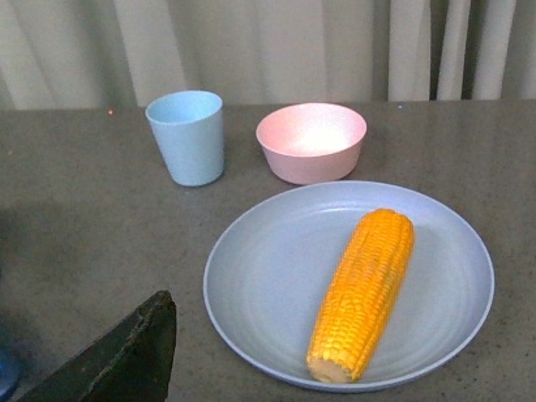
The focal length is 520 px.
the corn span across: 4.7 cm.
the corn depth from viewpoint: 35.4 cm.
